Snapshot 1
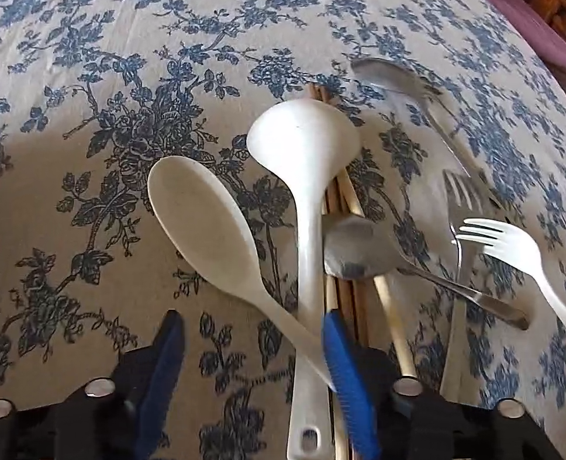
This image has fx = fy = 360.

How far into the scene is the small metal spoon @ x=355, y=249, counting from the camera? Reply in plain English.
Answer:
14.8 centimetres from the camera.
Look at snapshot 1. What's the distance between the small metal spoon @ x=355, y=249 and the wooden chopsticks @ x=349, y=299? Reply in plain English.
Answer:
~2.1 centimetres
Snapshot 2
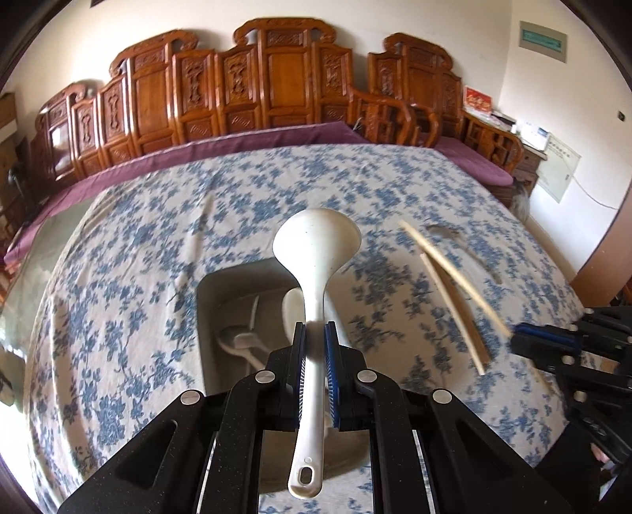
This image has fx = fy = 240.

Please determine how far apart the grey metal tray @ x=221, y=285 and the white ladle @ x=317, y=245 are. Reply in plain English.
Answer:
Approximately 14.2 centimetres.
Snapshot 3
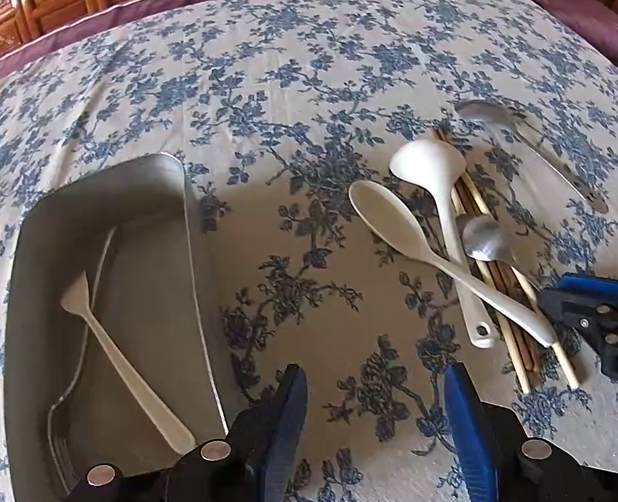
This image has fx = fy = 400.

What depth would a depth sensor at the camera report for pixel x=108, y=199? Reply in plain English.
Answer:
Pixel x=108, y=199 sits about 24.1 centimetres away.
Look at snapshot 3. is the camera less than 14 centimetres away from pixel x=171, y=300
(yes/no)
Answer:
No
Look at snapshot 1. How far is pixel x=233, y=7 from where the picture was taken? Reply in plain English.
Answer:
Close to 22.7 centimetres.
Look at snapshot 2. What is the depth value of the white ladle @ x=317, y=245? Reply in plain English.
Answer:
It's 14.5 centimetres away.
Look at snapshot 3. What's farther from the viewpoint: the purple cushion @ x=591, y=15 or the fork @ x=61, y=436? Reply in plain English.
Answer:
The purple cushion is more distant.
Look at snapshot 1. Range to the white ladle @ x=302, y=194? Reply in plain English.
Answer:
The camera is 14.6 centimetres from the white ladle @ x=302, y=194.
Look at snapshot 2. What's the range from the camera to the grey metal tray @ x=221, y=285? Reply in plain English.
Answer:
Its depth is about 24.1 centimetres.
